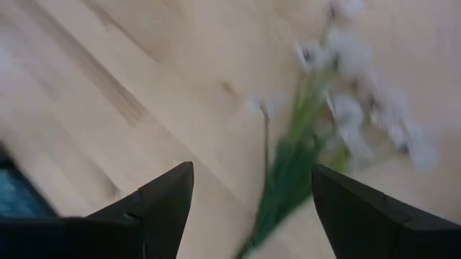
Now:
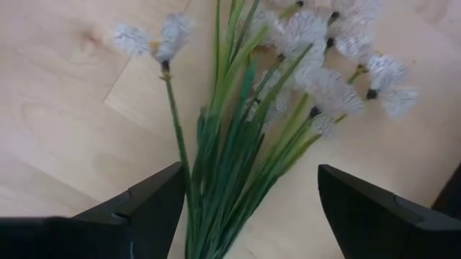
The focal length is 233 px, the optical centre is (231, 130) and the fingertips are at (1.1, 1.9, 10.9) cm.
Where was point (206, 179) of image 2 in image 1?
[275, 180]
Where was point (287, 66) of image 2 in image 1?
[336, 124]
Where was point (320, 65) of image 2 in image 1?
[354, 128]
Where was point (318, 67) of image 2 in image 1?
[353, 129]
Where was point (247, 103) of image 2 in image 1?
[308, 137]
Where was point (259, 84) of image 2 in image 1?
[318, 129]
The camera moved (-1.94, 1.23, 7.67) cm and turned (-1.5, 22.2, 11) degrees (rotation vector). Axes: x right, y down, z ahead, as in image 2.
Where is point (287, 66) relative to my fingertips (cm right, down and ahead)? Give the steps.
Match in image 1: (336, 124)
Lens distortion: small
Without the rotation = (336, 124) rotated by (1.5, -22.2, -11) degrees = (237, 109)
Shift in x = 237 − 287 = -50 px
Pixels from centre = 237 − 231 = 6 px
Depth = (focal length × move right − pixels from centre × move ahead) / shift = (233 × (-1.94) − 6 × 7.67) / (-50) = (-452.02 − 46.02) / (-50) = -498.04 / (-50) = 10.0 cm
Right of the camera = (x − centre x) × depth / focal length = (287 − 231) × 10.0 / 233 = 2.4 cm
Down from the camera = (y − centre y) × depth / focal length = (66 − 130) × 10.0 / 233 = -2.7 cm
Offset = (right, down, depth) − fingertips = (2.4, -2.7, 10.0) − (1.1, 1.9, 10.9) = (1.3, -4.6, -0.9) cm
Between the fingers? no
